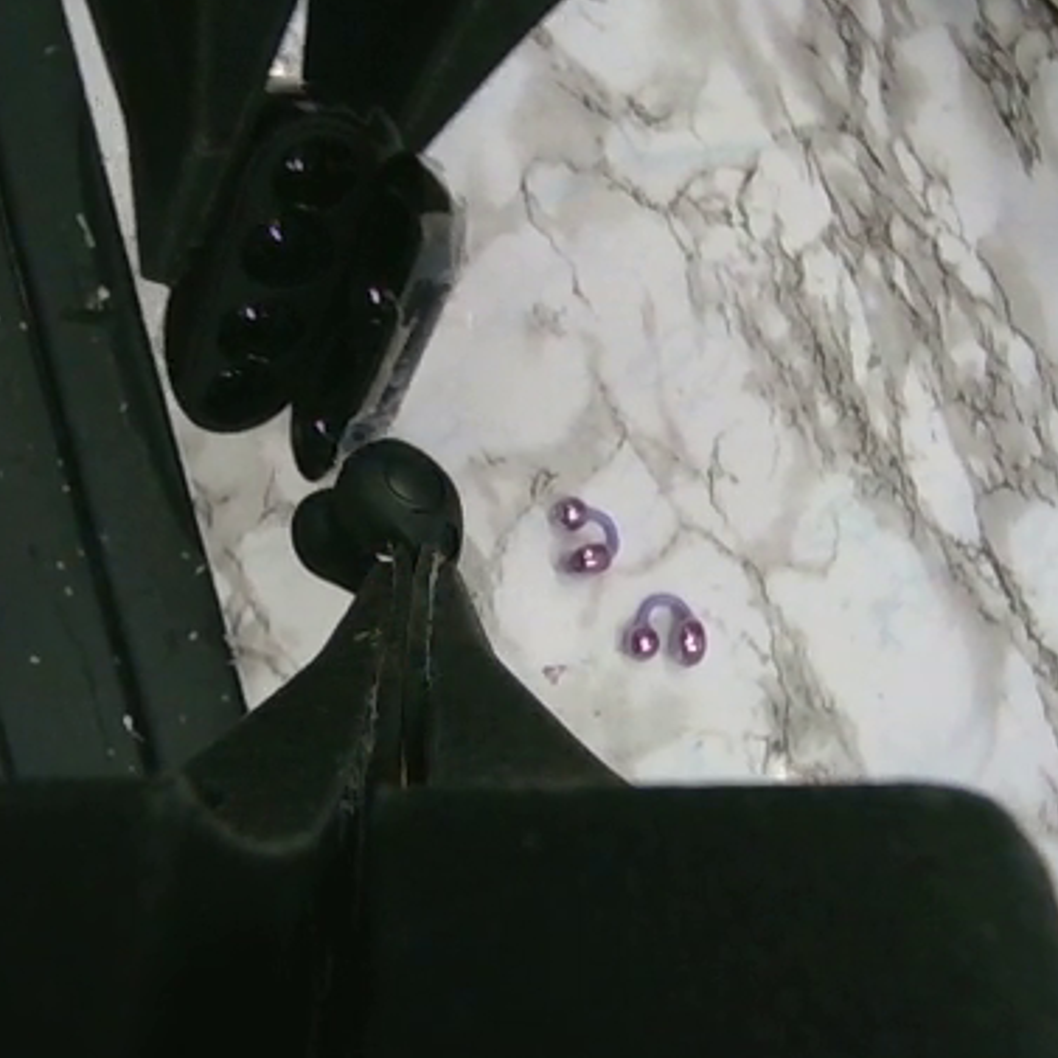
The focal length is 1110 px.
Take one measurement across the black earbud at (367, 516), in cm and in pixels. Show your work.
Physical size ≈ 2.4 cm
Endpoints: (295, 541), (452, 487)
Size in the image = √((452 - 295)² + (541 - 487)²) = 166 px
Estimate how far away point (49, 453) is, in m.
0.369
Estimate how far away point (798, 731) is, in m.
0.425
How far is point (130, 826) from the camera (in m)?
0.035
